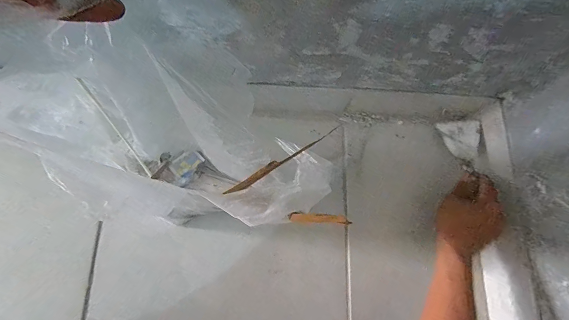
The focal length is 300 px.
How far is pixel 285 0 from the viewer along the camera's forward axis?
0.29 meters

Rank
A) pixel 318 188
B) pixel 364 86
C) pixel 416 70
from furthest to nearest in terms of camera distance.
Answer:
pixel 364 86, pixel 416 70, pixel 318 188

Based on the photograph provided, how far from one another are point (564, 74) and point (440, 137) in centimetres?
18.5

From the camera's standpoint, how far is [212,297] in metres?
0.46

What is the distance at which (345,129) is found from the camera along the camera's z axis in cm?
54.1

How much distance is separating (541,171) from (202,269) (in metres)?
0.51

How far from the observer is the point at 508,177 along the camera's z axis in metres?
0.45

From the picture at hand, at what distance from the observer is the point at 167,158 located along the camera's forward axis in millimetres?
467

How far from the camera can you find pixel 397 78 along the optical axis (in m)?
0.43

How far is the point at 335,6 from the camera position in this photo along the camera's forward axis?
0.30m

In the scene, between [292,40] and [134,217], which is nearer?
[292,40]

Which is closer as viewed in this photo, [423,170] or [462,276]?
[462,276]

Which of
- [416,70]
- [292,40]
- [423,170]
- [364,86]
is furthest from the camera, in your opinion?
[423,170]

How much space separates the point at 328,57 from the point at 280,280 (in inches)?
13.61

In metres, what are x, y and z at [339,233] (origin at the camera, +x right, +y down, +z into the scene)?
(0.090, 0.122, 0.488)

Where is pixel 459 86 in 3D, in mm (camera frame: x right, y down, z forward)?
(260, -109, 438)

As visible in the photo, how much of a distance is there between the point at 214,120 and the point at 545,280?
0.46 metres

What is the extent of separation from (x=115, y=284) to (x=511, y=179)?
2.047ft

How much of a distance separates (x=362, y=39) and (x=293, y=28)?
8.2cm

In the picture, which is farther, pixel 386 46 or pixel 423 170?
pixel 423 170

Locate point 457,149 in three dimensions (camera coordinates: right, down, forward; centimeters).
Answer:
(29.6, -1.8, 50.4)

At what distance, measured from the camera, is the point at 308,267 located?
18.95 inches

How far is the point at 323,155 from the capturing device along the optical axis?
52.1cm
